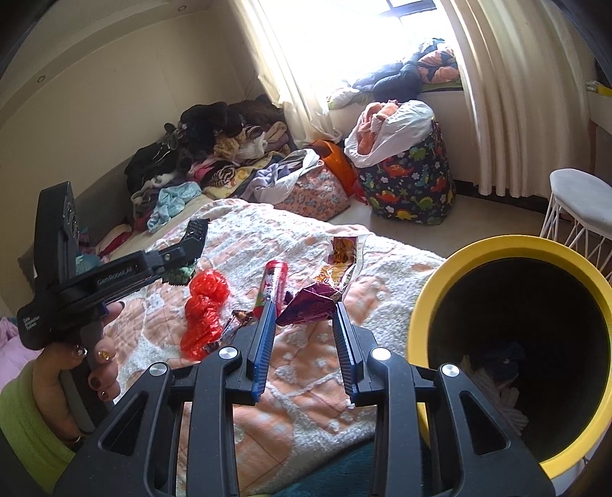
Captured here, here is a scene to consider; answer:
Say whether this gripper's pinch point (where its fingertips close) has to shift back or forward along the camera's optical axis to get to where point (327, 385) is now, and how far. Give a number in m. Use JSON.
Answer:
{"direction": "forward", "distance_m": 0.068}

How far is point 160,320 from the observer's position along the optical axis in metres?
0.348

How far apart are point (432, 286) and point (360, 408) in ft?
0.446

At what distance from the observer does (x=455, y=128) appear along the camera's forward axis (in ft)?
3.073

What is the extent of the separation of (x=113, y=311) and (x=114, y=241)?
6.198 feet

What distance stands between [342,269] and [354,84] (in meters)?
1.760

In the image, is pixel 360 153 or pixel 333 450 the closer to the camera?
pixel 333 450

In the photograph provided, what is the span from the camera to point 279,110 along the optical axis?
1.719 meters

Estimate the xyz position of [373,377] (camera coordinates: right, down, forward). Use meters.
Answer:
(0.024, 0.044, 0.070)

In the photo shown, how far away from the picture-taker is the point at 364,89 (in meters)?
1.250

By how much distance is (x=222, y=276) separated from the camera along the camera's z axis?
0.337 metres

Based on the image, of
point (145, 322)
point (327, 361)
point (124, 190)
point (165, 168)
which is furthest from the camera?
point (124, 190)

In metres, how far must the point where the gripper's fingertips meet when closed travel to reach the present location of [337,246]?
0.059

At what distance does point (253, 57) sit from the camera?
4.795 ft

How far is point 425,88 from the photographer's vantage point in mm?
942

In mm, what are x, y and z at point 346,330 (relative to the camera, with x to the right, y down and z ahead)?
(18, 33, 94)

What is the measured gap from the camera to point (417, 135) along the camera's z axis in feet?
2.777

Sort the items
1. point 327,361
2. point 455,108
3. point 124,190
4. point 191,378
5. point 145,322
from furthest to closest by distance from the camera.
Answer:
point 124,190, point 455,108, point 145,322, point 327,361, point 191,378

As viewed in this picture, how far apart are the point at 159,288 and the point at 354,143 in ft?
3.490

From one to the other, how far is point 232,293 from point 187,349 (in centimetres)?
11.8

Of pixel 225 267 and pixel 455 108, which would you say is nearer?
pixel 225 267

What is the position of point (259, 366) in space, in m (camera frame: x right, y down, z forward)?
(-0.016, 0.042, 0.077)

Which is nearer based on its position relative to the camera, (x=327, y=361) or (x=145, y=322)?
(x=327, y=361)

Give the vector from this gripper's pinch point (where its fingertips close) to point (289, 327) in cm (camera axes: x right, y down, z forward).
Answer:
(-1.8, 4.8, 12.2)

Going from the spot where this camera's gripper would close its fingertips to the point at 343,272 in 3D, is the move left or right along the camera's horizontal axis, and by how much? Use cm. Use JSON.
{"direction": "right", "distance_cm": 2.3}

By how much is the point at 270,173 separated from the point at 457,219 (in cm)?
117.3

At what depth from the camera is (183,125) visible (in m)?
1.464
